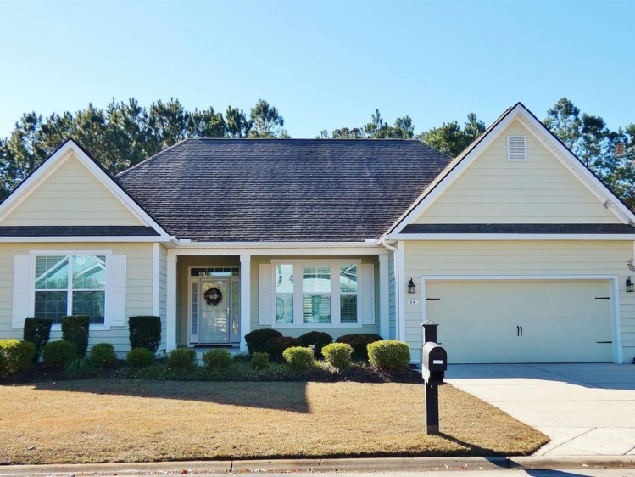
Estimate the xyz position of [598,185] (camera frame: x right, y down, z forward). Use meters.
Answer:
(6.97, -1.31, 15.70)

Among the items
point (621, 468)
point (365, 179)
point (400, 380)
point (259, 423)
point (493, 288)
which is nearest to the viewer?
point (621, 468)

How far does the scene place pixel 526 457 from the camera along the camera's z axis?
282 inches

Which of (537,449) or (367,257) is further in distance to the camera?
(367,257)

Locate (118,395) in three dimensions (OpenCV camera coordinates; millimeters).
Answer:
(-3467, 2722, 10905)

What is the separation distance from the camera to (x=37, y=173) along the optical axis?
598 inches

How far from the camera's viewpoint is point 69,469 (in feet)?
22.4

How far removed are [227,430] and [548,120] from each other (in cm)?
3908

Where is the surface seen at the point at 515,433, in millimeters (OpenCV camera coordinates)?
(2507, 2470, 8029)

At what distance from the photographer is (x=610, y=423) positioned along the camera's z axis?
8754 mm

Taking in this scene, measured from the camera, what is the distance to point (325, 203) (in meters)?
18.6

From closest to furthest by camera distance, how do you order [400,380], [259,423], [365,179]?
[259,423] < [400,380] < [365,179]

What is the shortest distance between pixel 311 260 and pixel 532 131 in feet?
22.3

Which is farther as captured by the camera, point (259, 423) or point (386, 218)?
point (386, 218)

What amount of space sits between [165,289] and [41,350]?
3.36 meters

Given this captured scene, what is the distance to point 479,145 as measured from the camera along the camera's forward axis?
15503 mm

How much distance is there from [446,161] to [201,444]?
15502 mm

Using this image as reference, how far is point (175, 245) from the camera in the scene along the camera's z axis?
16.5 metres

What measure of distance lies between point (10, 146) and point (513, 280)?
31289 millimetres

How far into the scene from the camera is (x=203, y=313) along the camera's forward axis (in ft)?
62.9

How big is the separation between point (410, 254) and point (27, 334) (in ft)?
29.9

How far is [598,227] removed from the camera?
15537 millimetres
